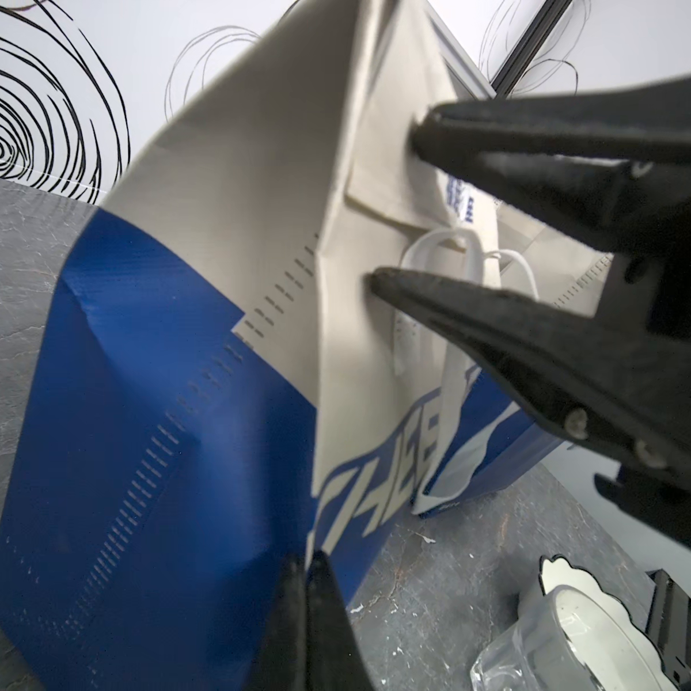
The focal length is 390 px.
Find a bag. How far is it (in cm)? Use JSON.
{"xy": [235, 433], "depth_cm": 9.5}
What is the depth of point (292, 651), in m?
0.06
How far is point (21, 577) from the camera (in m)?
0.15
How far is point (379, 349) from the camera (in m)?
0.10
